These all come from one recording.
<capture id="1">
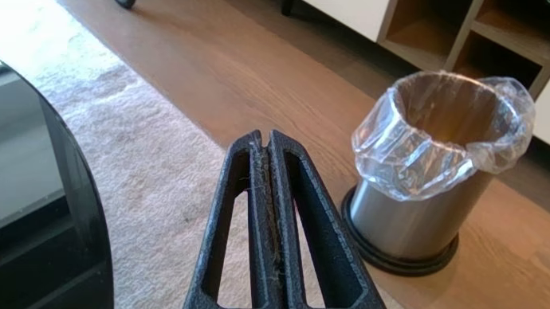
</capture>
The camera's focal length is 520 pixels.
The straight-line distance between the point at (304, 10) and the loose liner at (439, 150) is 99.6 centimeters.
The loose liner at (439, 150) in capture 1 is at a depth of 76.8 centimeters.
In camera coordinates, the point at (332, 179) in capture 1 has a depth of 114.7 centimeters.
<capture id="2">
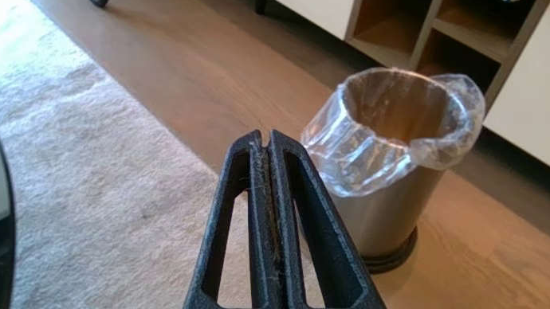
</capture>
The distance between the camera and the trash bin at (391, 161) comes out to 74.0 centimeters.
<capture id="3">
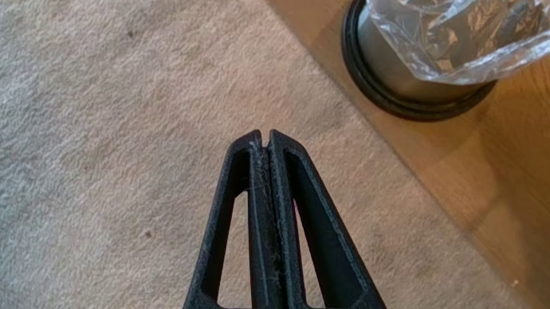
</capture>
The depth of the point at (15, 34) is 71.2 centimeters.
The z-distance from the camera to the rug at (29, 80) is 70.0 centimeters.
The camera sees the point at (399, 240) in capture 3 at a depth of 72.2 centimeters.
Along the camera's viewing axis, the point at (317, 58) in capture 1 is 147.4 centimeters out.
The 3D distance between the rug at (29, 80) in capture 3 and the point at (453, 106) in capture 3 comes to 58.7 centimeters.
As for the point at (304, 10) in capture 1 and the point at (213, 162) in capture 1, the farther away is the point at (304, 10) in capture 1.
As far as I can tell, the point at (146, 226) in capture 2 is 97.6 centimeters from the camera.
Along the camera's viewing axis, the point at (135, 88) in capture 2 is 128.3 centimeters out.
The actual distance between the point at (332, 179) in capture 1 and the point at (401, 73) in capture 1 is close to 47.6 centimeters.
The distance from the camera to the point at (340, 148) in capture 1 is 122.5 centimeters.
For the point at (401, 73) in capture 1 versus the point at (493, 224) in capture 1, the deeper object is the point at (401, 73) in capture 1.
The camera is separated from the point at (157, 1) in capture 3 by 75.1 centimeters.
